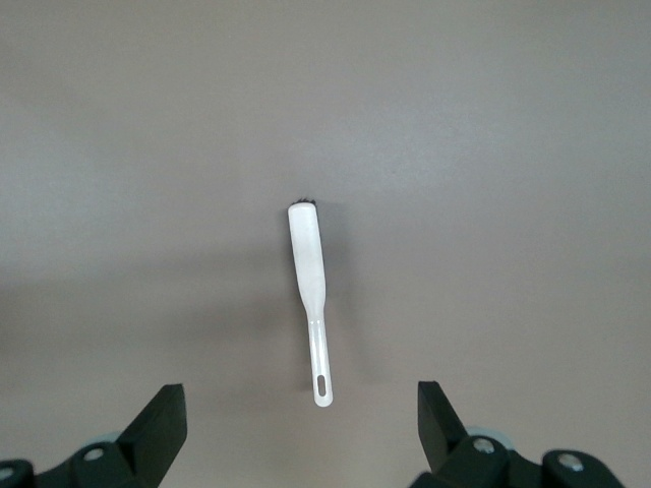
how far to the brush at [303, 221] from the fingertips
1. 173 millimetres 2. 812 millimetres 3. 375 millimetres
=> 3
